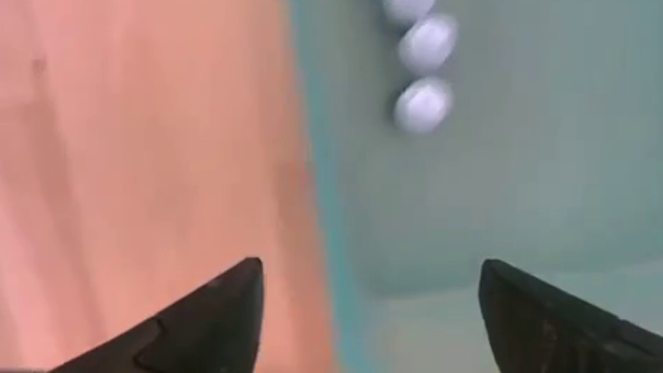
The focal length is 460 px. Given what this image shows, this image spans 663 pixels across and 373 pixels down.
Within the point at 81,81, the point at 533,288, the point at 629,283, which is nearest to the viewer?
the point at 533,288

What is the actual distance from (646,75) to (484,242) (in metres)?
0.104

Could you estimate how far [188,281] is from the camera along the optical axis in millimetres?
221

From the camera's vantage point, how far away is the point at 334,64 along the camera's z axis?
20.6cm

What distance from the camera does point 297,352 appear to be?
9.00 inches

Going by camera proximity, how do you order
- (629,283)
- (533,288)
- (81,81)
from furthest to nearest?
(629,283) → (81,81) → (533,288)

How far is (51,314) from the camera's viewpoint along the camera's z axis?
22.2cm

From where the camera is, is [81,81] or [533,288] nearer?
[533,288]

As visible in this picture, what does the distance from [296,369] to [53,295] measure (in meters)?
0.125

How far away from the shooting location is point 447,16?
203 mm

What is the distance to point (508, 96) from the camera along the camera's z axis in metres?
0.209

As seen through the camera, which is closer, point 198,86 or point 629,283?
point 198,86

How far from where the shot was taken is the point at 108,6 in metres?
0.200

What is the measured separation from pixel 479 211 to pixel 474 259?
2.4 centimetres

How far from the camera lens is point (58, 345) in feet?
0.738

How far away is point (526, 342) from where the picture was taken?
3.42 inches

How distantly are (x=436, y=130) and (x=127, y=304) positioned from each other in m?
0.170

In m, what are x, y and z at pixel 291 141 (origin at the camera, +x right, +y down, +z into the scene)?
(-0.018, -0.020, 0.211)

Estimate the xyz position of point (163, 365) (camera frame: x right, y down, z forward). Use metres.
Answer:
(-0.022, 0.024, 0.059)

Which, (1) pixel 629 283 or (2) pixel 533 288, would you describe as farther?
(1) pixel 629 283

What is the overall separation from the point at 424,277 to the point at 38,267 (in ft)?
0.613

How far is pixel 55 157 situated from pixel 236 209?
0.085 metres

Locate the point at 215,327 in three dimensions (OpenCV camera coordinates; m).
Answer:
(-0.018, 0.022, 0.072)
